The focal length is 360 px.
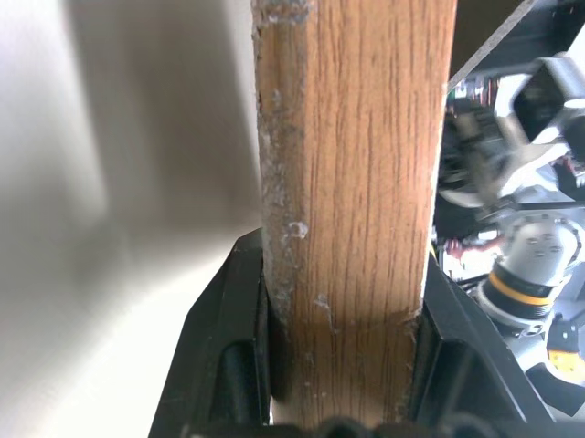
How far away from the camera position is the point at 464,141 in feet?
0.744

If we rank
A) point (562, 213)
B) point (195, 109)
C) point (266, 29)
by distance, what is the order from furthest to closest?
point (562, 213) → point (195, 109) → point (266, 29)

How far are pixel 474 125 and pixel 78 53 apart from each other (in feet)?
0.723

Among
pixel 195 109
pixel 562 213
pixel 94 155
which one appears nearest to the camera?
pixel 94 155

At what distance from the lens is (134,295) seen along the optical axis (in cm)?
9.7

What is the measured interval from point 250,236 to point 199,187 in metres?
0.040

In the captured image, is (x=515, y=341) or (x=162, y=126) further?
(x=515, y=341)

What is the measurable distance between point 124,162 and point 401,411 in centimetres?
8.5

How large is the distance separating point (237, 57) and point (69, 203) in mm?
87

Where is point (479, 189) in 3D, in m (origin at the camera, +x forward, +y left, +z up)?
(0.236, -0.123, 0.021)

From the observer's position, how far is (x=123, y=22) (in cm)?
9.2

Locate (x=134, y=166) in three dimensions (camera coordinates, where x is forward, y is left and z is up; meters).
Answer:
(0.095, 0.042, 0.014)

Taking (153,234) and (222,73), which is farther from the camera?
(222,73)

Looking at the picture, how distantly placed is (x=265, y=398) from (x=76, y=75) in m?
0.082

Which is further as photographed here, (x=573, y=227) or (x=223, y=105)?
(x=573, y=227)

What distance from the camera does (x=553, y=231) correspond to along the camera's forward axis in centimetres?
27.7

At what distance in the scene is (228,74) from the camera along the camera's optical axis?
132 millimetres

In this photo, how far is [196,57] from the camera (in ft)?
0.384

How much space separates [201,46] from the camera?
4.68 inches

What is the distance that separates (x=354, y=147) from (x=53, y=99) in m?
0.068

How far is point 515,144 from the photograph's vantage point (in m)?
0.224

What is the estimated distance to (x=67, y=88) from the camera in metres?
0.081

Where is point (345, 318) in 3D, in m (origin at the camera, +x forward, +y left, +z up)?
(0.061, -0.009, -0.016)
